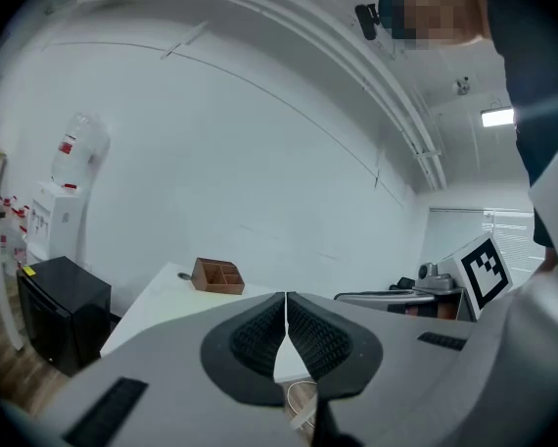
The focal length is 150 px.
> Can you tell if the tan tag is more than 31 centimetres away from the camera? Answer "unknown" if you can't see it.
unknown
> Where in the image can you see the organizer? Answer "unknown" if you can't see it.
(217, 276)
